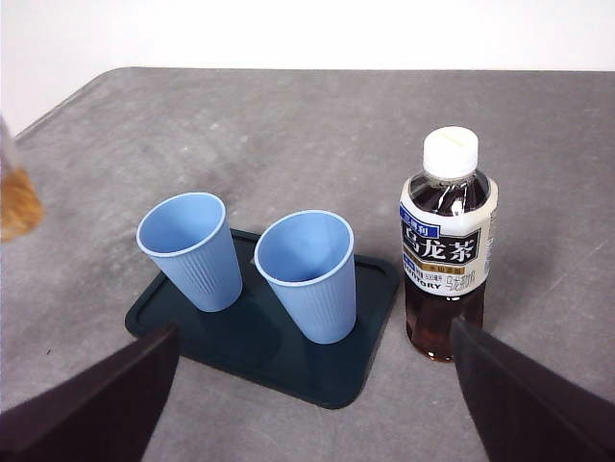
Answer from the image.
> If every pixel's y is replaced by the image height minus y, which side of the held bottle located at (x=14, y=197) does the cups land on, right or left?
right
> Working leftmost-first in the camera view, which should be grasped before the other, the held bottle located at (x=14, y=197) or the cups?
the held bottle
